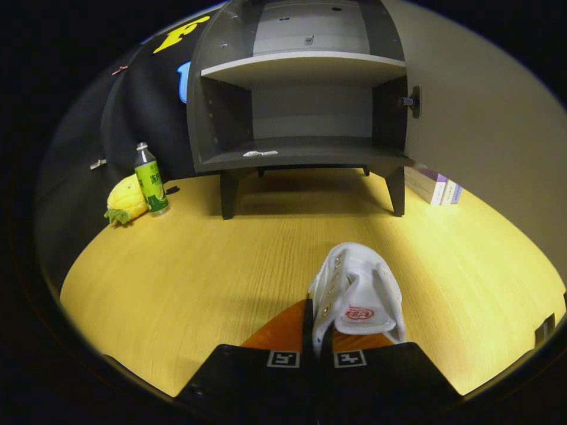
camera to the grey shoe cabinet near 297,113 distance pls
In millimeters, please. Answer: That's 493 mm.
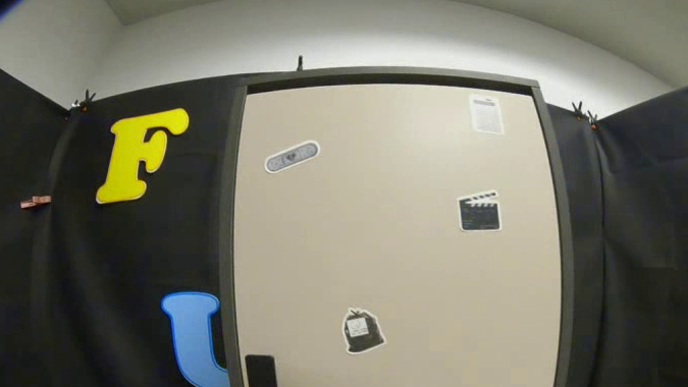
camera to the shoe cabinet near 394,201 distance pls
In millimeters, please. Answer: That's 342 mm.
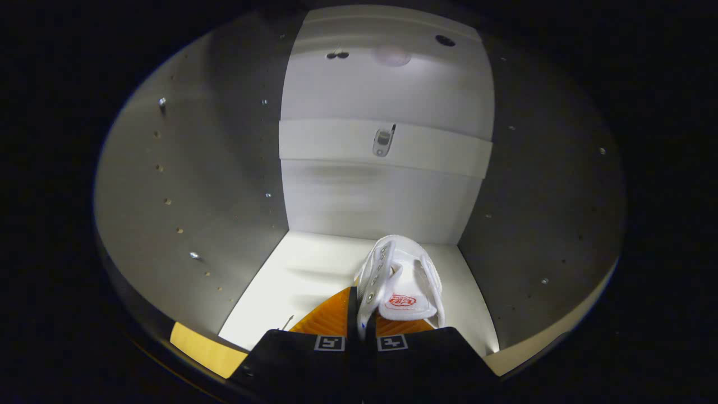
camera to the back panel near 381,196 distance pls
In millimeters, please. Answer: That's 290 mm.
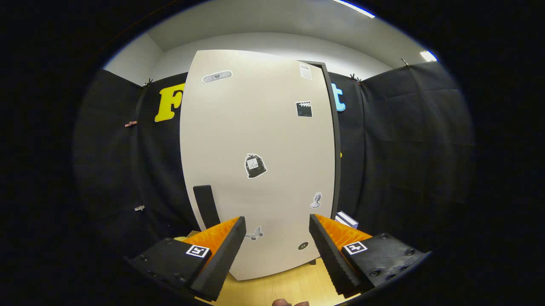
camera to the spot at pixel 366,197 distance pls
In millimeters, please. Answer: That's 934 mm.
